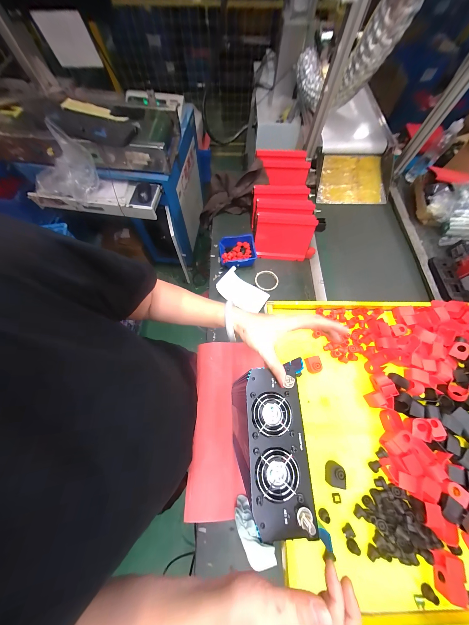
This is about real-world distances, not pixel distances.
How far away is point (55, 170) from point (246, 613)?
1.304 m

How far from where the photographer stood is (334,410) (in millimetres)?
482

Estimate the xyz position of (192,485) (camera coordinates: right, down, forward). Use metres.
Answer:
(-0.108, 0.450, 0.513)

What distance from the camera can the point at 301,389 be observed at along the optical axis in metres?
0.495

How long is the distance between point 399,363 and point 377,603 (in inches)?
18.07

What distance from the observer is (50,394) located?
0.155m

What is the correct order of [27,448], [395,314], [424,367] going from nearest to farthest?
[27,448], [424,367], [395,314]

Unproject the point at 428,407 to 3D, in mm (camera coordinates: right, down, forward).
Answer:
(451, 220, 459)

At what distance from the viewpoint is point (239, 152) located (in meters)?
1.783

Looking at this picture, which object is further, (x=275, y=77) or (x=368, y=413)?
(x=275, y=77)

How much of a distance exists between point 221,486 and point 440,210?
1.215 metres

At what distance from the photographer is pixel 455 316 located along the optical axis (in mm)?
525

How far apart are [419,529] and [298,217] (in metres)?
0.811

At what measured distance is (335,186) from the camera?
2.890 feet

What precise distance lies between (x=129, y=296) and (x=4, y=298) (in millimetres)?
120

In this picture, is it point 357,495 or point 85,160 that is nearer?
point 357,495

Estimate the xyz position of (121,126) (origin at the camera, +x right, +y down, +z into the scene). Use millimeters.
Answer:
(-438, -721, 763)

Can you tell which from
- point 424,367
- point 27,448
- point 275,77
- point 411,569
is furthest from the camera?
point 275,77

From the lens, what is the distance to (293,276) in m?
0.754

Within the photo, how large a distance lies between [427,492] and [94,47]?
163.4 centimetres

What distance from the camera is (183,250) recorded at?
1.339 metres

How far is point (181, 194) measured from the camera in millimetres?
1090
